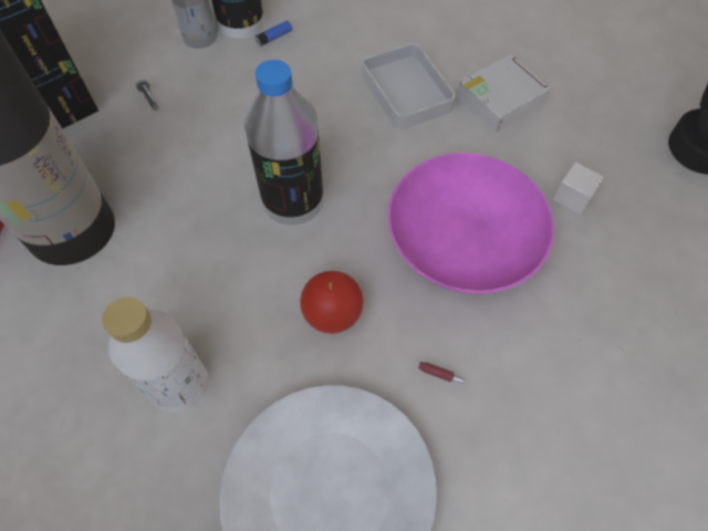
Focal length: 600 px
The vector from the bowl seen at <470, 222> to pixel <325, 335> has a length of 20.1 cm.
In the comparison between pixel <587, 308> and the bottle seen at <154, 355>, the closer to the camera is the bottle seen at <154, 355>.
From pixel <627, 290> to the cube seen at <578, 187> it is 12.1 cm.
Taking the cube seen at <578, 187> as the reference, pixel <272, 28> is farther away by 14.9 cm.
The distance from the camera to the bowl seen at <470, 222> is 64.8 cm.
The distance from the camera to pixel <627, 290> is 61.2 cm.
